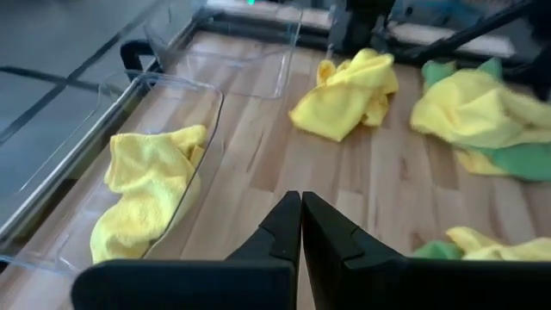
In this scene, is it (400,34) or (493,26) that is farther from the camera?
(400,34)

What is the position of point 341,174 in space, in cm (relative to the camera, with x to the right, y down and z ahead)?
(9.7, 2.5, 42.1)

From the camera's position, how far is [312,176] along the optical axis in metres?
0.416

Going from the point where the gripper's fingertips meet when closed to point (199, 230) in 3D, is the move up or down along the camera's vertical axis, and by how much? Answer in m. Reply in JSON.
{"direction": "down", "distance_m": 0.075}

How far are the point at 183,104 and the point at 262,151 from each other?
177 mm

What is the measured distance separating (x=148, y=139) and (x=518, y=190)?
1.734 feet

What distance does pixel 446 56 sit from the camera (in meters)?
0.597

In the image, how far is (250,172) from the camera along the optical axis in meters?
0.416

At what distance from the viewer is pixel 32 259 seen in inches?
12.89

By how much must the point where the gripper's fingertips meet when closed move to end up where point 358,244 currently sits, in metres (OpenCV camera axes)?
(0.009, 0.001, -0.045)

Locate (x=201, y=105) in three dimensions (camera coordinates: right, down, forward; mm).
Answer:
(-135, -93, 501)

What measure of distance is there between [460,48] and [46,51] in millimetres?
2682

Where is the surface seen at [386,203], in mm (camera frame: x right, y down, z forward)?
(153, 65, 392)

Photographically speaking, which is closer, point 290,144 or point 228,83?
point 290,144

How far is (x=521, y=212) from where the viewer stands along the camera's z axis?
39.1 centimetres

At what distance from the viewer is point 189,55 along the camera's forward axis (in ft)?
1.953

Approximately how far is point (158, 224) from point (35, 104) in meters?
2.022

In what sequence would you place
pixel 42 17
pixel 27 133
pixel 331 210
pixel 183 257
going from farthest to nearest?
pixel 42 17
pixel 27 133
pixel 183 257
pixel 331 210

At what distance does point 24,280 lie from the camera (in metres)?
0.314

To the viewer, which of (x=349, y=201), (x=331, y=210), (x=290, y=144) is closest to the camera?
(x=331, y=210)

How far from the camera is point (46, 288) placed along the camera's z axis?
1.016 feet

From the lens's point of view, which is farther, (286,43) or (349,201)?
(286,43)

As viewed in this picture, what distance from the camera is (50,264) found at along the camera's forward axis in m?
0.325

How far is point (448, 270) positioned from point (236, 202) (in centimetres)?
36.2

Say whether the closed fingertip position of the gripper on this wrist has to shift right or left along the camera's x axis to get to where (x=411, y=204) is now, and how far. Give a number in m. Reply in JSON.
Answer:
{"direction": "right", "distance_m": 0.180}

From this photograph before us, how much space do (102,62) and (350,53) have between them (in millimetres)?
2081

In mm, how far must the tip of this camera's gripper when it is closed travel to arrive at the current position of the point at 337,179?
315
